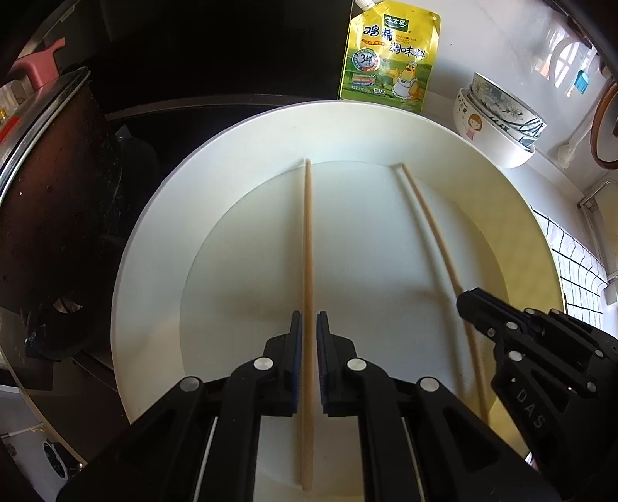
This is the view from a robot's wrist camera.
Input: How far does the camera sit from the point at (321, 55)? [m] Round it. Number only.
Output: 0.20
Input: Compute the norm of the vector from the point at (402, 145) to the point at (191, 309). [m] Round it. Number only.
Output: 0.20
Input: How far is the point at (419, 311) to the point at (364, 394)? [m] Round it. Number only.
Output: 0.10
